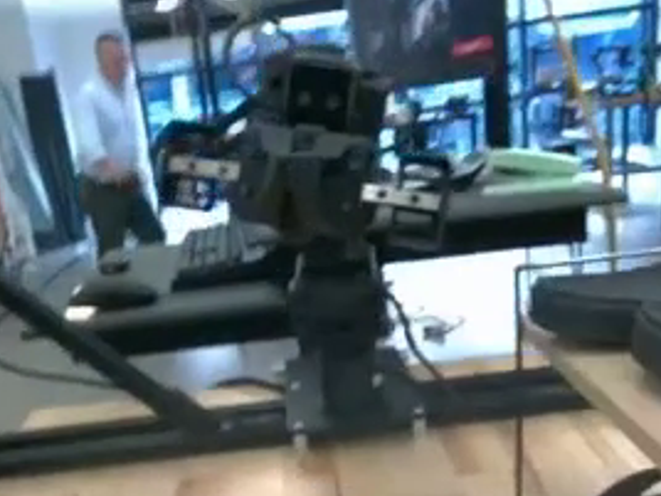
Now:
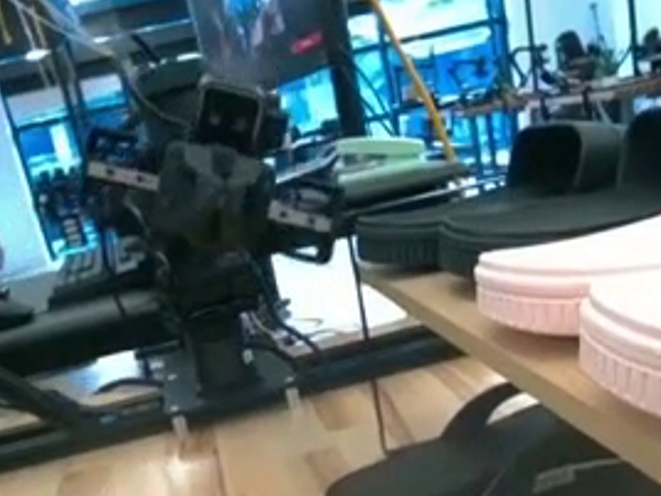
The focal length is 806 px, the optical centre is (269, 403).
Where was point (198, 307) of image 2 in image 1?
[329, 322]
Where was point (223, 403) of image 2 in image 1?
[347, 426]
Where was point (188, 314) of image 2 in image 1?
[317, 327]
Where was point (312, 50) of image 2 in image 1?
[475, 53]
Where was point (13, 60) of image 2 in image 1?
[145, 8]
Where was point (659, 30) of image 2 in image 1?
out of view
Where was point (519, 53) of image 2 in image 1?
out of view
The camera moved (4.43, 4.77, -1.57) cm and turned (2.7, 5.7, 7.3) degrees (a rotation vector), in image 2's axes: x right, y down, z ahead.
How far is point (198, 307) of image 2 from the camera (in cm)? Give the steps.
In image 1: (329, 322)
Lens distortion: small
Corrected for the turn = (329, 322) rotated by (-2.7, -5.7, -7.3) degrees = (241, 358)
Parallax in y = 358 - 307 = 51 px
Pixels from centre = 358 - 403 = -45 px
Depth = (focal length * move down - pixels from centre * move ahead) / parallax = (806 * 4.77 - (-45) * (-1.57)) / 51 = (3844.62 - 70.65) / 51 = 3773.97 / 51 = 74.0 cm
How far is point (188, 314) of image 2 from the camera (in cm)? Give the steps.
In image 1: (317, 327)
Lens distortion: small
Corrected for the turn = (317, 327) rotated by (-2.7, -5.7, -7.3) degrees = (229, 365)
Parallax in y = 365 - 314 = 51 px
Pixels from centre = 365 - 403 = -38 px
Depth = (focal length * move down - pixels from centre * move ahead) / parallax = (806 * 4.77 - (-38) * (-1.57)) / 51 = (3844.62 - 59.66) / 51 = 3784.96 / 51 = 74.2 cm
